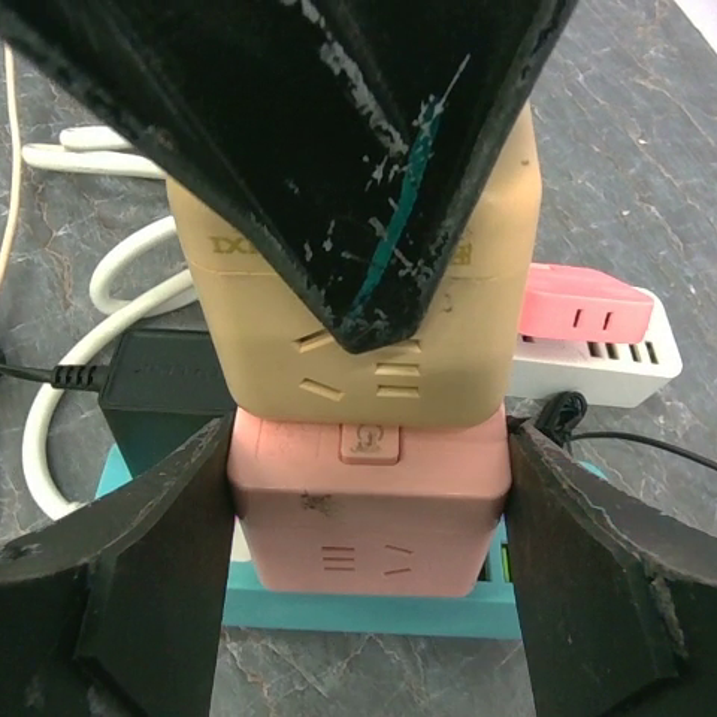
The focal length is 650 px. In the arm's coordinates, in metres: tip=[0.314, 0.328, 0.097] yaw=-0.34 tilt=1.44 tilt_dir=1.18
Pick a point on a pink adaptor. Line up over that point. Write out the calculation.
Pink adaptor: pixel (371, 501)
Going straight down, the gripper lands at: (372, 433)
Offset right in the image ≈ -0.003 m
Offset up in the image ≈ -0.020 m
Image right, in the arm's axes = (cos(yaw), sin(yaw)) = (cos(-0.34), sin(-0.34)) = (0.943, -0.333)
Image up, in the arm's axes = (-sin(yaw), cos(yaw)) = (0.333, 0.943)
Move = offset right × image right + offset up × image up = -0.003 × (0.943, -0.333) + (-0.020) × (0.333, 0.943) = (-0.009, -0.018) m
Goal = tip + move = (0.314, 0.328) + (-0.009, -0.018) = (0.305, 0.310) m
Length of the move = √((-0.009)² + (-0.018)²) = 0.02012 m
Lined up to begin with (within 0.02 m)? 0.02012 ≥ 0.02, so no
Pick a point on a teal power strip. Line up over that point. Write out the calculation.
Teal power strip: pixel (477, 616)
Going straight down, the gripper lands at: (372, 433)
Offset right in the image ≈ 0.047 m
Offset up in the image ≈ -0.030 m
Image right, in the arm's axes = (cos(yaw), sin(yaw)) = (cos(-0.34), sin(-0.34)) = (0.943, -0.333)
Image up, in the arm's axes = (-sin(yaw), cos(yaw)) = (0.333, 0.943)
Move = offset right × image right + offset up × image up = 0.047 × (0.943, -0.333) + (-0.030) × (0.333, 0.943) = (0.034, -0.044) m
Goal = tip + move = (0.314, 0.328) + (0.034, -0.044) = (0.348, 0.284) m
Length of the move = √(0.034² + (-0.044)²) = 0.056 m
Lined up to begin with (within 0.02 m)? 0.056 ≥ 0.02, so no
